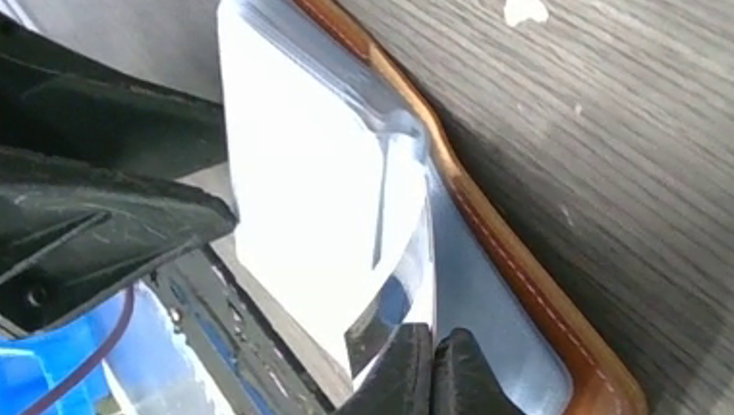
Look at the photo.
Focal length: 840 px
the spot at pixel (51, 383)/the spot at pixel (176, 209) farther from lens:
spot at pixel (51, 383)
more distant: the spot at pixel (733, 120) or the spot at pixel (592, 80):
spot at pixel (592, 80)
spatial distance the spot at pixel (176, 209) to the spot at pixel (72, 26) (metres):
0.27
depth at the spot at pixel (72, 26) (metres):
0.47
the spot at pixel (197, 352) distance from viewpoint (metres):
0.47
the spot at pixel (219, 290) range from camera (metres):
0.40
